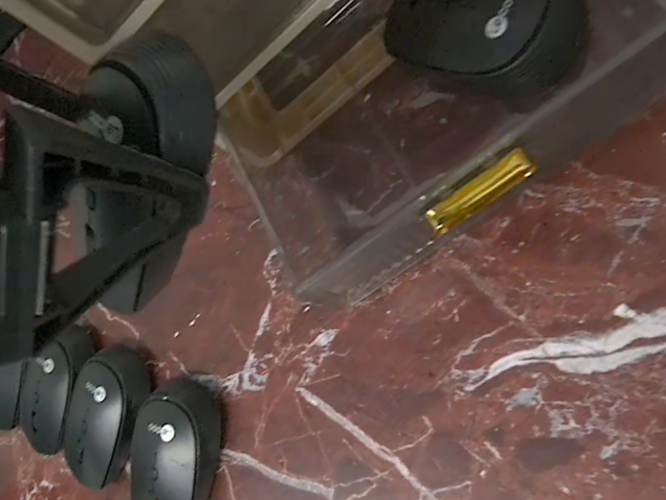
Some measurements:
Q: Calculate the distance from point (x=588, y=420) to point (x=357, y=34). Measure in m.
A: 0.247 m
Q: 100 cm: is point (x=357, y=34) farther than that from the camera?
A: no
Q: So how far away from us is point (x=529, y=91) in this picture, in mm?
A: 345 mm
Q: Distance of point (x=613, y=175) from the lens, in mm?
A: 347 mm
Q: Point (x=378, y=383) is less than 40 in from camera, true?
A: yes
